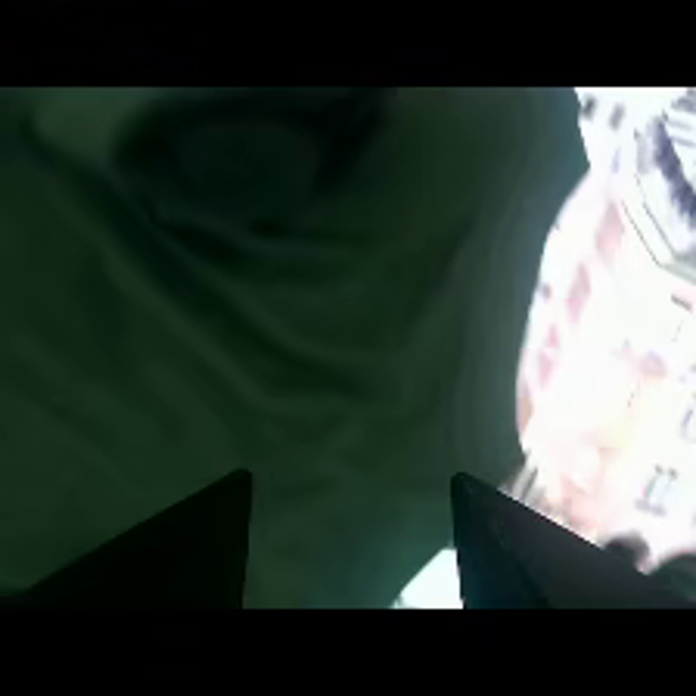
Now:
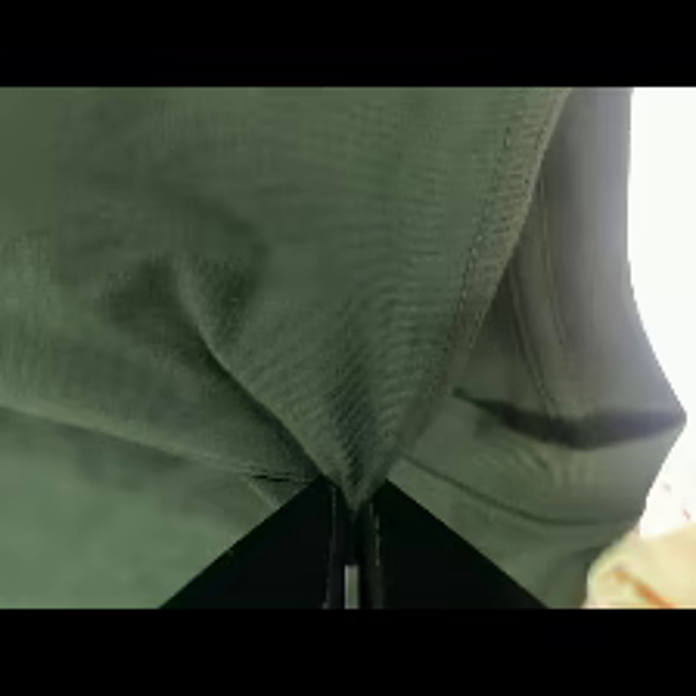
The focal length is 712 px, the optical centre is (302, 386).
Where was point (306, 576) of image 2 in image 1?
on the gripper
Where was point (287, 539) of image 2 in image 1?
on the gripper
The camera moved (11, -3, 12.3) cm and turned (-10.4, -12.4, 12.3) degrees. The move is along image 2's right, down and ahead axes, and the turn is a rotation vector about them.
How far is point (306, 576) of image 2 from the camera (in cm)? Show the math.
Match in image 1: it moves with the camera, so can't triangulate
Estimated depth ~ 11.0 cm
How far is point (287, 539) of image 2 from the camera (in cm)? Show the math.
Match in image 1: it moves with the camera, so can't triangulate
Estimated depth ~ 12.2 cm
